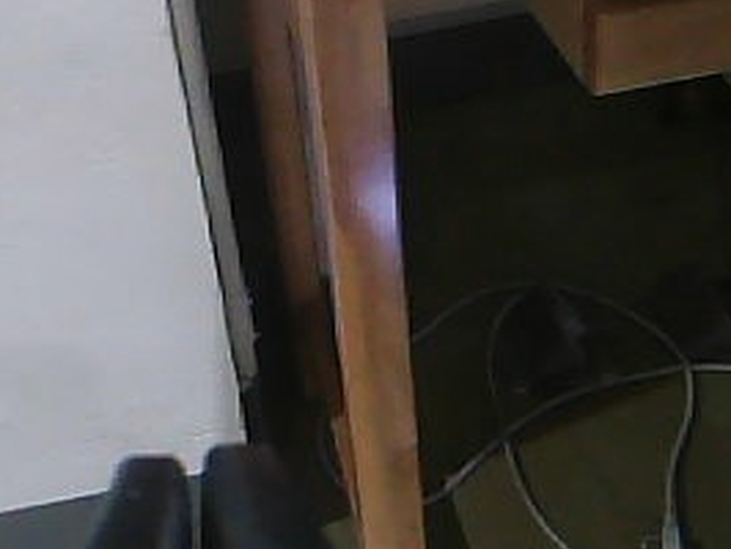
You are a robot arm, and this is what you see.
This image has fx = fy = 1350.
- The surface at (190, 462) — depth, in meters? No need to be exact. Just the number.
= 1.23
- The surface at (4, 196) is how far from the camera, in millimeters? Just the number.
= 1016
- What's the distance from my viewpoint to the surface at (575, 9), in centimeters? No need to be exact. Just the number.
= 70
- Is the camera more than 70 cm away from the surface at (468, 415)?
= Yes.
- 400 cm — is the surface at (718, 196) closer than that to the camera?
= Yes.
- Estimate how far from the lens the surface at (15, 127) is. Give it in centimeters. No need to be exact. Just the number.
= 98
